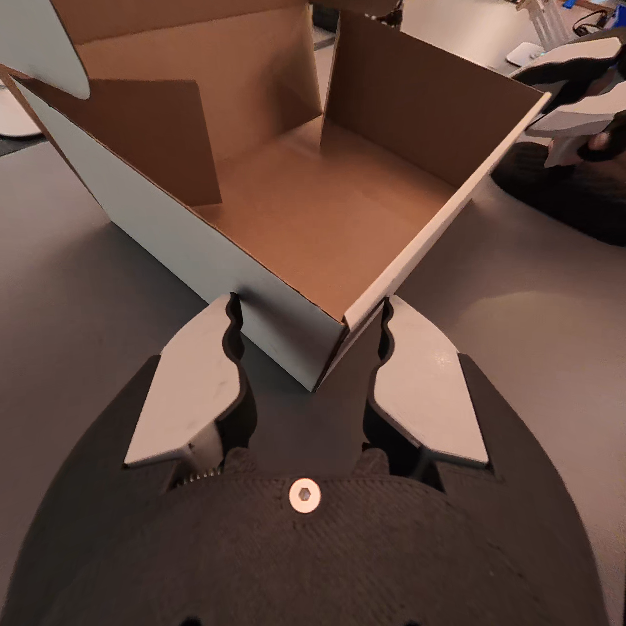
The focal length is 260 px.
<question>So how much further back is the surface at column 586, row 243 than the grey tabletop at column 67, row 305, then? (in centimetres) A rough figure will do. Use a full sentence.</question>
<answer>How much farther the surface at column 586, row 243 is than the grey tabletop at column 67, row 305 from the camera: 11 cm.</answer>
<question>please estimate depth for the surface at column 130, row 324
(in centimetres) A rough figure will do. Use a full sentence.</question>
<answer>The range from the camera to the surface at column 130, row 324 is 19 cm.</answer>
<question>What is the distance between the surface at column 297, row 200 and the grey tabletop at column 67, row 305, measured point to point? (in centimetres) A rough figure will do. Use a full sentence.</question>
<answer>The distance of the surface at column 297, row 200 from the grey tabletop at column 67, row 305 is about 21 cm.</answer>
